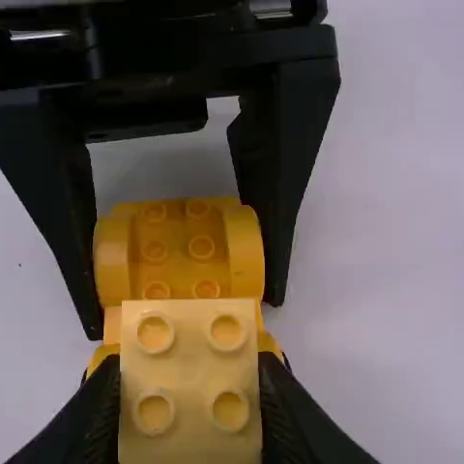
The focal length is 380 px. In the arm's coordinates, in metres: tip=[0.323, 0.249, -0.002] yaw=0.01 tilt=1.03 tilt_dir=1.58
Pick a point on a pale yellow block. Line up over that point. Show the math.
Pale yellow block: pixel (191, 382)
Going straight down, the gripper lands at: (195, 375)
Gap right in the picture ~ -0.001 m
Gap up in the picture ~ -0.003 m
Picture right, in the arm's axes = (cos(yaw), sin(yaw)) = (cos(0.01), sin(0.01)) = (1.000, 0.010)
Picture up, in the arm's axes = (-sin(yaw), cos(yaw)) = (-0.010, 1.000)
Move = gap right * picture right + gap up * picture up = -0.001 * (1.000, 0.010) + (-0.003) * (-0.010, 1.000) = (-0.001, -0.003) m
Goal = tip + move = (0.323, 0.249) + (-0.001, -0.003) = (0.322, 0.246) m
Distance to move = sqrt((-0.001)**2 + (-0.003)**2) = 0.003 m
Already lined up (within 0.02 m)? 0.003 < 0.02, so yes
